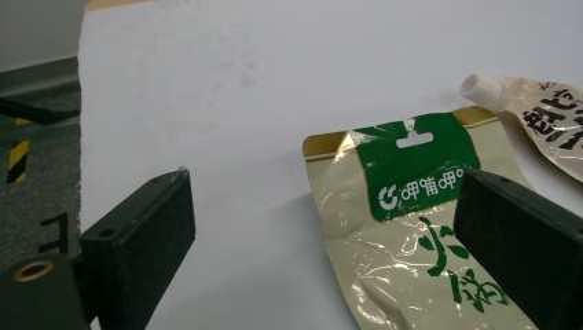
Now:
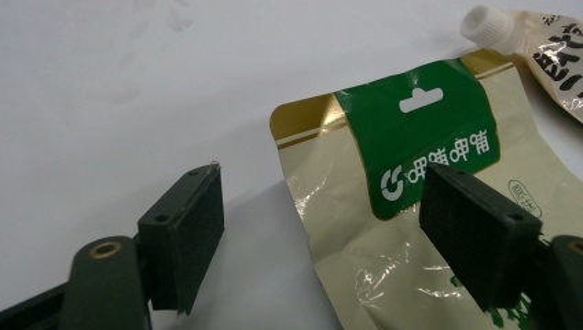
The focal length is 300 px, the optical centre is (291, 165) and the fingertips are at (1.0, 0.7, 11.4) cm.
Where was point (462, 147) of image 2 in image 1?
[449, 178]
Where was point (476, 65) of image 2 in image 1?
[465, 118]
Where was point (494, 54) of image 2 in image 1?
[482, 110]
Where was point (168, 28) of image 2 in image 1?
[240, 84]
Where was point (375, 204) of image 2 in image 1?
[374, 210]
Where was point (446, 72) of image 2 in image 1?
[437, 121]
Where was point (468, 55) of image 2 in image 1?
[459, 110]
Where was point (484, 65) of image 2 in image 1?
[472, 118]
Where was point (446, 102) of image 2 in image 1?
[436, 143]
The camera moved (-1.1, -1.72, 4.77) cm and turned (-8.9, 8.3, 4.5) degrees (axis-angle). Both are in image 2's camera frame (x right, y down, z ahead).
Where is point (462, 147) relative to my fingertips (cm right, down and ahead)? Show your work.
In image 1: (449, 178)
Lens distortion: small
With the camera's turn undone = (449, 178) rotated by (8.9, -8.3, -4.5) degrees = (397, 122)
Parallax in x = 397 - 462 = -65 px
Pixels from centre = 397 - 291 = 106 px
Depth = (focal length * move right - pixels from centre * move ahead) / parallax = (300 * (-1.1) - 106 * 4.77) / (-65) = (-330 - 505.62) / (-65) = -835.62 / (-65) = 12.9 cm
Right of the camera = (x - centre x) * depth / focal length = (462 - 291) * 12.9 / 300 = 7.4 cm
Down from the camera = (y - centre y) * depth / focal length = (147 - 165) * 12.9 / 300 = -0.8 cm
From the fingertips = (right, down, depth) - fingertips = (7.4, -0.8, 12.9) - (1.0, 0.7, 11.4) = (6.4, -1.5, 1.5) cm
If I closed now, would that point be between the fingertips? no
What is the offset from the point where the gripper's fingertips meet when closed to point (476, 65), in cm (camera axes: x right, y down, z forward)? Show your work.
In image 1: (465, 118)
Lens distortion: small
With the camera's turn undone = (465, 118) rotated by (8.9, -8.3, -4.5) degrees = (411, 62)
Parallax in x = 411 - 476 = -65 px
Pixels from centre = 411 - 291 = 120 px
Depth = (focal length * move right - pixels from centre * move ahead) / parallax = (300 * (-1.1) - 120 * 4.77) / (-65) = (-330 - 572.4) / (-65) = -902.4 / (-65) = 13.9 cm
Right of the camera = (x - centre x) * depth / focal length = (476 - 291) * 13.9 / 300 = 8.6 cm
Down from the camera = (y - centre y) * depth / focal length = (65 - 165) * 13.9 / 300 = -4.6 cm
From the fingertips = (right, down, depth) - fingertips = (8.6, -4.6, 13.9) - (1.0, 0.7, 11.4) = (7.6, -5.3, 2.5) cm
If I closed now, would that point be between the fingertips? no
